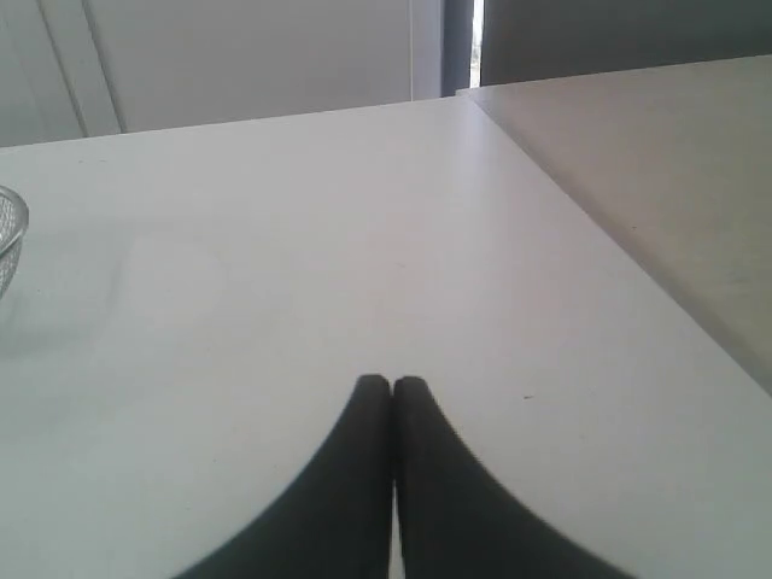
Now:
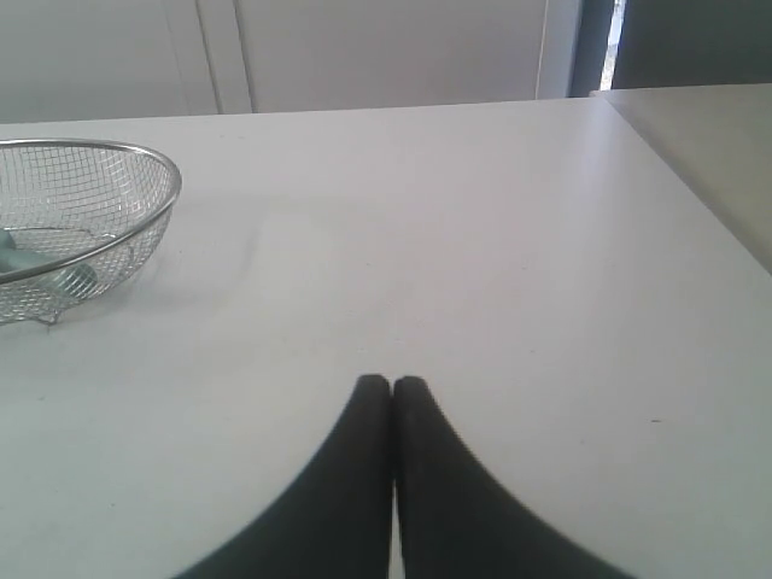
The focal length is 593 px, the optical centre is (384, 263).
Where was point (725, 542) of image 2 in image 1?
[595, 499]
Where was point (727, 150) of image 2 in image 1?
[580, 134]
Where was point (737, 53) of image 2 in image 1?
[586, 44]
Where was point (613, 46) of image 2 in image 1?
[476, 45]
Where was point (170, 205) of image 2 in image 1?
[18, 240]
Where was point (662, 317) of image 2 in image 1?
[529, 296]
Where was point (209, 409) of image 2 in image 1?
[79, 452]
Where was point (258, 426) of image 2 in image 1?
[135, 461]
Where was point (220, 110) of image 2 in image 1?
[84, 132]
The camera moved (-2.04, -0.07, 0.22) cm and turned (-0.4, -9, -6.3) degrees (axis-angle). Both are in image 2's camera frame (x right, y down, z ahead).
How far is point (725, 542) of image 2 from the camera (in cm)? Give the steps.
Match in image 1: (595, 499)
Lens distortion: small
Without the rotation = (595, 499) rotated by (0.4, 9, 6.3) degrees = (676, 539)
Shift in x = 676 - 725 = -49 px
Pixels from centre = 676 - 384 = 292 px
Depth = (focal length * move right - pixels from centre * move ahead) / shift = (593 * (-2.04) - 292 * 0.22) / (-49) = (-1209.72 - 64.24) / (-49) = -1273.96 / (-49) = 26.0 cm
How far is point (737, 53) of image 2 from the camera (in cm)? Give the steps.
Match in image 1: (586, 44)
Lens distortion: small
Without the rotation = (586, 44) rotated by (0.4, 9, 6.3) degrees = (723, 54)
Shift in x = 723 - 737 = -14 px
Pixels from centre = 723 - 384 = 339 px
Depth = (focal length * move right - pixels from centre * move ahead) / shift = (593 * (-2.04) - 339 * 0.22) / (-14) = (-1209.72 - 74.58) / (-14) = -1284.3 / (-14) = 91.7 cm
